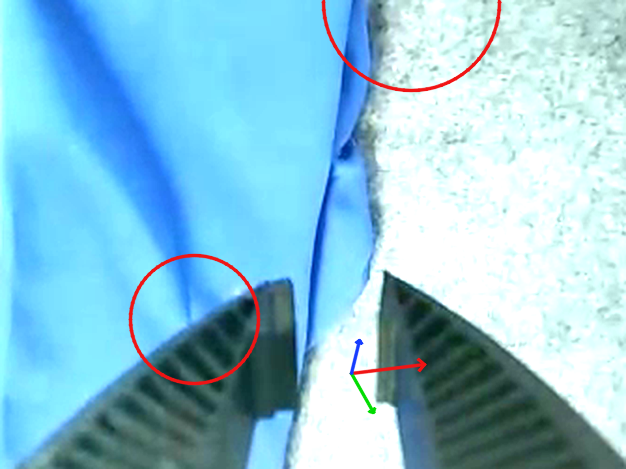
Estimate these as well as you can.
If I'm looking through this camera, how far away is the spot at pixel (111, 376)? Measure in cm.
Its depth is about 21.9 centimeters.
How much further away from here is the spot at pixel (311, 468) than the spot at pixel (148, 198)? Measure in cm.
by 6.3 centimeters
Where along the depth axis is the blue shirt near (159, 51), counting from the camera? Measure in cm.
18.1 centimeters from the camera.
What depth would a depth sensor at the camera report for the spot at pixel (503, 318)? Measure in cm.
Maybe 24.6 centimeters.
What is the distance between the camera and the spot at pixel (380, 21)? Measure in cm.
Roughly 22.7 centimeters from the viewpoint.
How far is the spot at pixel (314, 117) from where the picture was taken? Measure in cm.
20.0 centimeters.
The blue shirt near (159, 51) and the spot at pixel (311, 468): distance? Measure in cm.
13.7 centimeters
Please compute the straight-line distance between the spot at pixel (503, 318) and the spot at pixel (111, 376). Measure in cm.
Somewhere around 11.0 centimeters.
